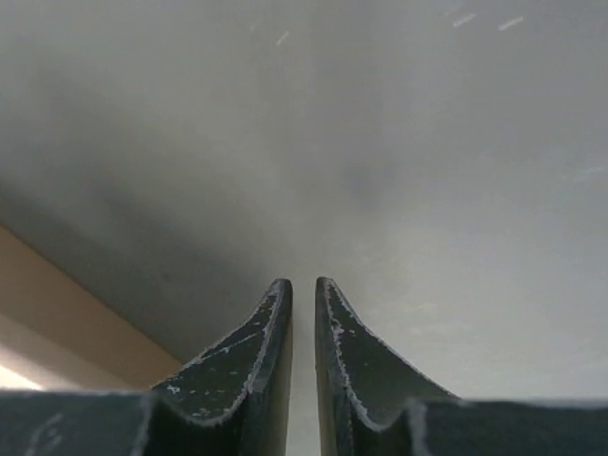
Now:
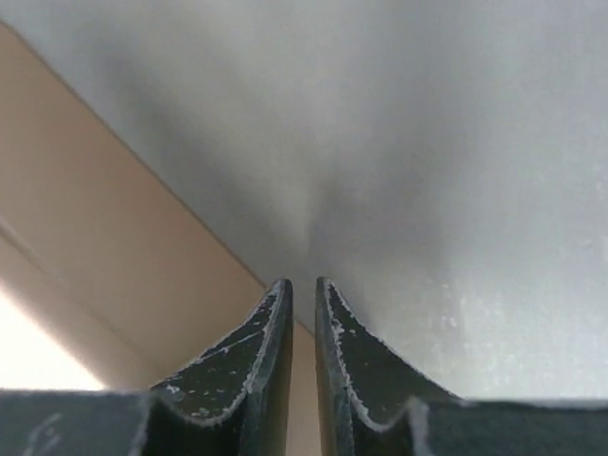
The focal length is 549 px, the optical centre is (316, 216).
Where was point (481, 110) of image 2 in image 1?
[295, 217]
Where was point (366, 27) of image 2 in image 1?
[203, 163]
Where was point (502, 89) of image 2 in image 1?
[307, 202]
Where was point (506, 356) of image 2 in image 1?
hidden
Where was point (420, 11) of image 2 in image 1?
[239, 151]
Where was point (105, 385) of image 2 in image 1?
out of view
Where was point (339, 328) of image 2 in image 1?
on the gripper
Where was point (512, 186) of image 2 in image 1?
[328, 269]
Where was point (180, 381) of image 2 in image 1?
on the gripper
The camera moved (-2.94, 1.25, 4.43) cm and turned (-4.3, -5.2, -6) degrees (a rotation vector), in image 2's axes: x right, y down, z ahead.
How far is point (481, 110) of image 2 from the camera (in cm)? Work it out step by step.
In image 1: (295, 217)
Lens distortion: small
Corrected for the turn = (295, 217) rotated by (4.3, 5.2, 6) degrees = (347, 176)
Shift in x = 347 − 481 = -134 px
Pixels from centre = 347 − 316 = 31 px
Depth = (focal length × move right − pixels from centre × move ahead) / shift = (549 × (-2.94) − 31 × 4.43) / (-134) = (-1614.06 − 137.33) / (-134) = -1751.39 / (-134) = 13.1 cm
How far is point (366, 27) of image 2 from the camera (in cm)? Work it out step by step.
In image 1: (203, 163)
Lens distortion: small
Corrected for the turn = (203, 163) rotated by (4.3, 5.2, 6) degrees = (261, 113)
Shift in x = 261 − 366 = -105 px
Pixels from centre = 261 − 316 = -55 px
Depth = (focal length × move right − pixels from centre × move ahead) / shift = (549 × (-2.94) − (-55) × 4.43) / (-105) = (-1614.06 − (-243.65)) / (-105) = -1370.41 / (-105) = 13.1 cm
